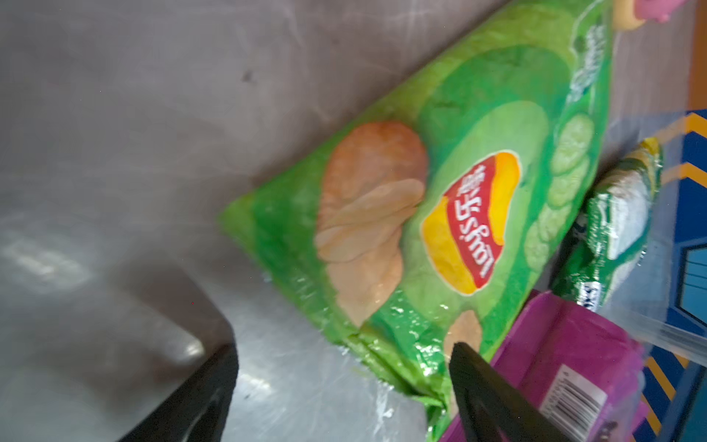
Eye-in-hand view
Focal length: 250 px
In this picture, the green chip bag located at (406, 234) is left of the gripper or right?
Should be right.
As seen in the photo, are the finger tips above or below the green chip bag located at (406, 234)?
The finger tips appear below the green chip bag located at (406, 234) in the photo.
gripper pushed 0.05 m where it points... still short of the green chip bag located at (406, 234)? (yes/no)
No.
